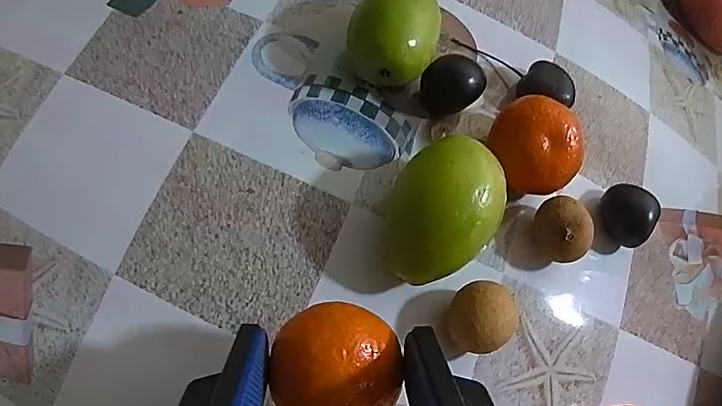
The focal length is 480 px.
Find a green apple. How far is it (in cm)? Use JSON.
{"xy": [446, 201], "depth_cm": 15.2}
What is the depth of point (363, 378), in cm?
11.0
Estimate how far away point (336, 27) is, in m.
0.20
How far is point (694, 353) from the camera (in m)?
0.19
